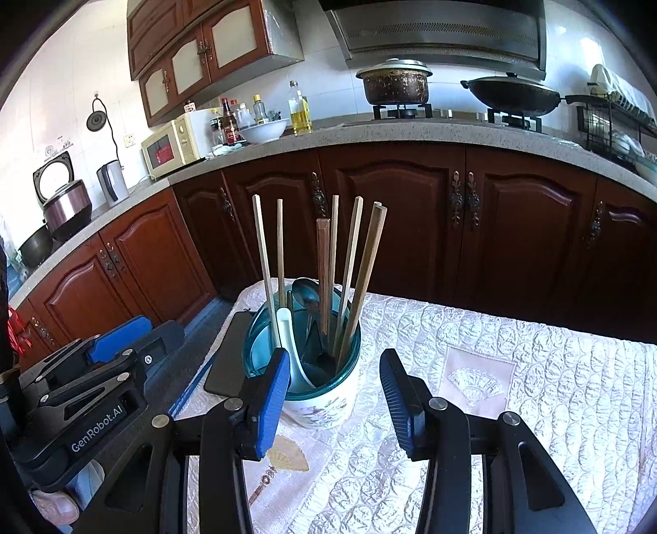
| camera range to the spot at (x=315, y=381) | 24 centimeters |
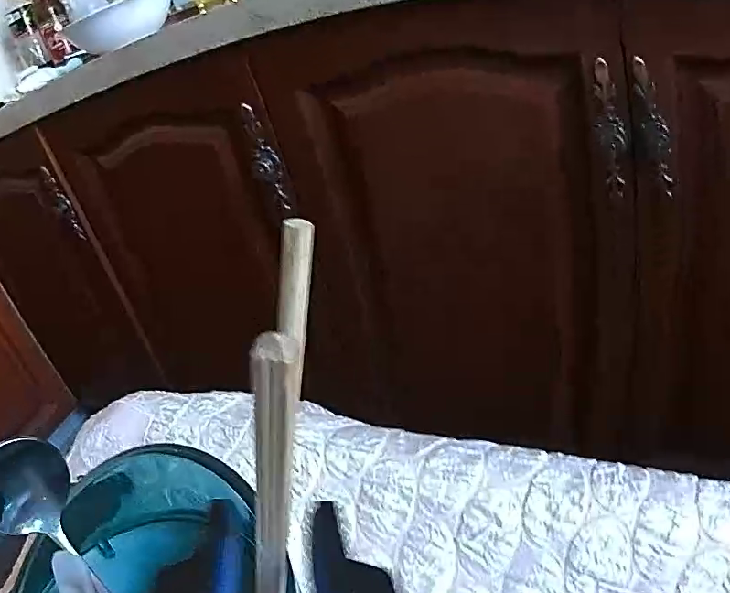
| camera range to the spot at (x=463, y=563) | 24 centimeters |
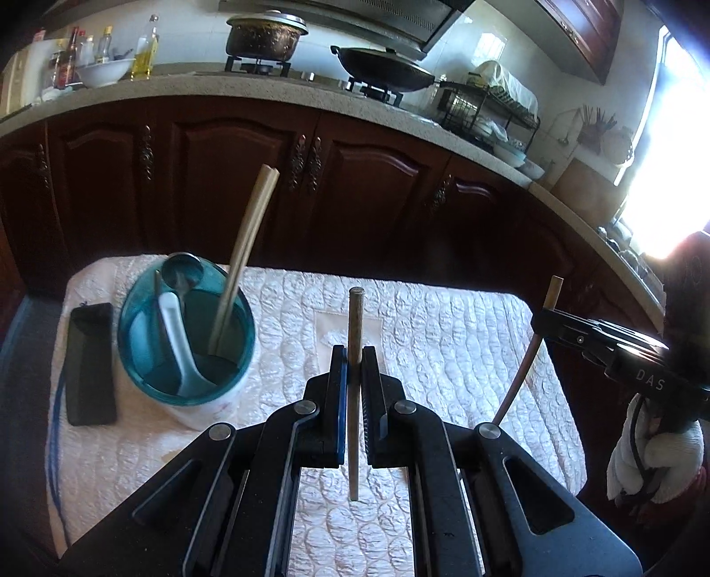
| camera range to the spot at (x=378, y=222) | 81 centimeters |
